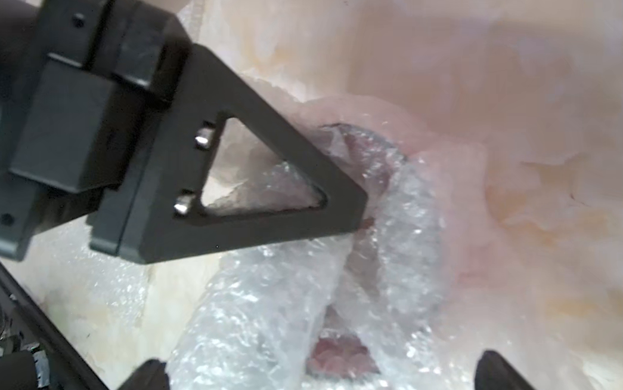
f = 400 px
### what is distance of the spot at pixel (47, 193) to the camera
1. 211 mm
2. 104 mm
2.

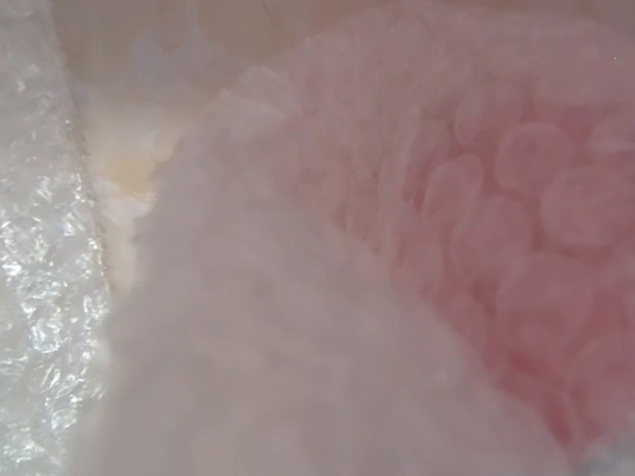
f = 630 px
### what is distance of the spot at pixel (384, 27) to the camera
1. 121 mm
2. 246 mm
1.

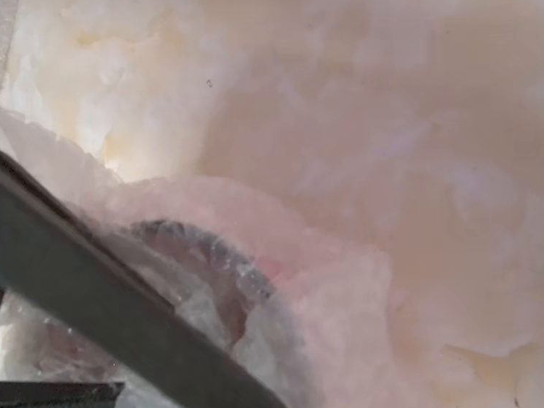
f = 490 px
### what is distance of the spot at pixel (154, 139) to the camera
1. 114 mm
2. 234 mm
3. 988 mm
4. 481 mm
2.

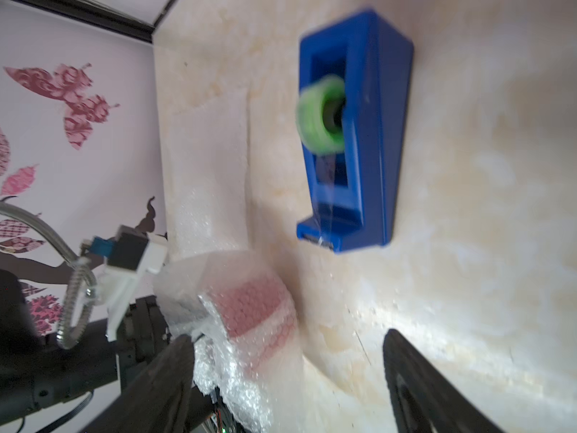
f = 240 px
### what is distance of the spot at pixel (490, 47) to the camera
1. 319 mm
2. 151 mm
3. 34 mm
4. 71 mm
2.

